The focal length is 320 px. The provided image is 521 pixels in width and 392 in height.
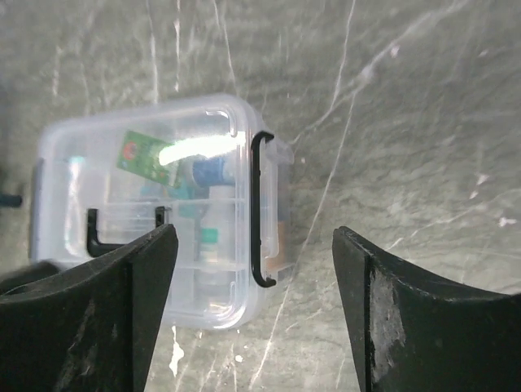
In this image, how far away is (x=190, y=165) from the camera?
0.241 m

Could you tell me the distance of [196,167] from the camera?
239mm

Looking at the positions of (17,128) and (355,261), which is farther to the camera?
(17,128)

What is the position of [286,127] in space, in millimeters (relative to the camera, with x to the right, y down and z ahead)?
(22, -73, 351)

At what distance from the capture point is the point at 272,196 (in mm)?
222

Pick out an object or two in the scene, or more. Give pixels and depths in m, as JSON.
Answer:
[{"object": "kit", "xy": [154, 204], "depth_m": 0.245}]

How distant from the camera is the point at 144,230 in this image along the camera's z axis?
0.799ft

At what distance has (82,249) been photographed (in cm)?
27.5

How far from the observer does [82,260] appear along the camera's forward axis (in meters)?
0.274

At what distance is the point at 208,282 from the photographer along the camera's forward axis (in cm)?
22.2

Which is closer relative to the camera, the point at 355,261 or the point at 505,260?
the point at 355,261

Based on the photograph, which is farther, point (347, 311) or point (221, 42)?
point (221, 42)

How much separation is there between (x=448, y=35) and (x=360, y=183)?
0.162 meters

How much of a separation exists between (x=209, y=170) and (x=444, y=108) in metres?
0.226

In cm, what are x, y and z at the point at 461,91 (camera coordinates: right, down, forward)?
(18.1, -9.5, 29.4)

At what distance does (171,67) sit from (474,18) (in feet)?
1.109

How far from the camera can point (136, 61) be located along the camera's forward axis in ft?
1.424

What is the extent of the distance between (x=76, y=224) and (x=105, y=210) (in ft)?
0.125
